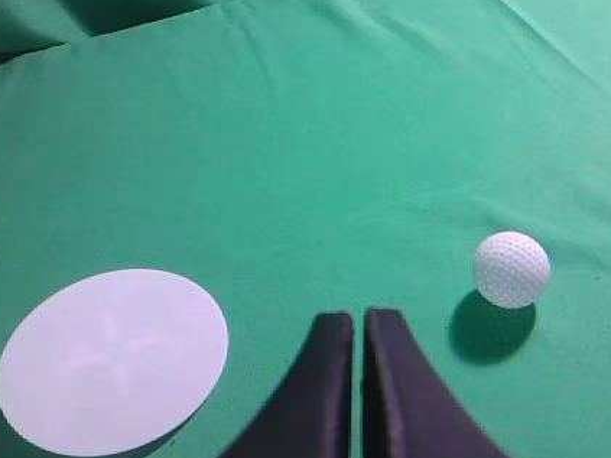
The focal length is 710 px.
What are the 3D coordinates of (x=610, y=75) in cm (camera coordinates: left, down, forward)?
(-23.2, -11.6, 52.3)

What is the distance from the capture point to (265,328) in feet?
1.33

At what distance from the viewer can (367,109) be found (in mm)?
547

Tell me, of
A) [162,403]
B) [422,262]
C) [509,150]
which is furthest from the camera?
[509,150]

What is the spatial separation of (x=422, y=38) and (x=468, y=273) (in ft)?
0.93

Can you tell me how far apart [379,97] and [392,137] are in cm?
5.7

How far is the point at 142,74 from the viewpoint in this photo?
0.65 m

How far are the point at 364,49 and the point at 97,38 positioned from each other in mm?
282

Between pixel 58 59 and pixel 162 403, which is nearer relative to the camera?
pixel 162 403

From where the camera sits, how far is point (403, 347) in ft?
0.34

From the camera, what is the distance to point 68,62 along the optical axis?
687 millimetres

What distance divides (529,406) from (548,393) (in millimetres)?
12

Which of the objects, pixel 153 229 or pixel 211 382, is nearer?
pixel 211 382

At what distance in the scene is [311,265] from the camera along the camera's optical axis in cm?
43.4

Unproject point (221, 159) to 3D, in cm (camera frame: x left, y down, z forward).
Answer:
(6.2, -5.2, 53.1)

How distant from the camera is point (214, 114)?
0.58m

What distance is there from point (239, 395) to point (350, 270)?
0.10 metres

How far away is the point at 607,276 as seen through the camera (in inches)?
15.23

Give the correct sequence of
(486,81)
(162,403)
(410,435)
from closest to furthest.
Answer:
(410,435) < (162,403) < (486,81)

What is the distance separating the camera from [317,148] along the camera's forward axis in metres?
0.52

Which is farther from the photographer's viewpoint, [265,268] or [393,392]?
[265,268]

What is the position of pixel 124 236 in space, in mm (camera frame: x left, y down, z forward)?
(120, 4, 485)

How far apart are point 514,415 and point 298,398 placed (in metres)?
0.28
